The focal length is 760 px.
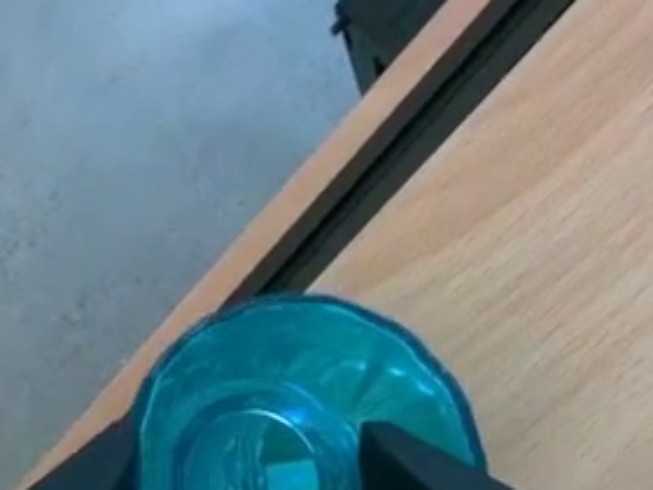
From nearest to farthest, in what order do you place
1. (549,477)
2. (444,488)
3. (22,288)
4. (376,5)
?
(444,488) → (549,477) → (376,5) → (22,288)

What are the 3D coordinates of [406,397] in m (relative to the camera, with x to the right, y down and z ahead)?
(0.011, 0.023, 0.115)

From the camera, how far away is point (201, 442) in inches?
4.18

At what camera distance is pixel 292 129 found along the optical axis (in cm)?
114.3

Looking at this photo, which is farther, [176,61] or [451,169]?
[176,61]

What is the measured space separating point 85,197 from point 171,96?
0.209 meters

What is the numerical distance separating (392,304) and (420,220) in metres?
0.024

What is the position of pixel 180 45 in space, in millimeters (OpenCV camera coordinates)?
(-234, -315, 1208)

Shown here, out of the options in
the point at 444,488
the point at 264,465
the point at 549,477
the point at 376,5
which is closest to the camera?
the point at 444,488

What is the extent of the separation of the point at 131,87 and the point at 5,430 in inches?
23.15

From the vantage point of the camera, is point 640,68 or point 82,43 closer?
point 640,68

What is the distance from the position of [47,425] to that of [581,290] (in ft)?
3.479

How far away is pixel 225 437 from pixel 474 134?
0.449ft

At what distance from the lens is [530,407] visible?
0.202 metres

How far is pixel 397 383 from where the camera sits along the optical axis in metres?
0.115

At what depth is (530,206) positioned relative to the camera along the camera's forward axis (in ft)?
0.700

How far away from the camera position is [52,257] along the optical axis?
1.166m

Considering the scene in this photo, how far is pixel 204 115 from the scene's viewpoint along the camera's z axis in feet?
3.854

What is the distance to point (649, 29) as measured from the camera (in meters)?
0.220

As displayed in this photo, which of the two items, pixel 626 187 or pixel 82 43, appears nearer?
pixel 626 187

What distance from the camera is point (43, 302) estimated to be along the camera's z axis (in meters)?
1.153

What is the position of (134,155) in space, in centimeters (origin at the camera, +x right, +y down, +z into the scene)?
(-30.6, -14.3, 118.0)

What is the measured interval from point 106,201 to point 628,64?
3.430ft
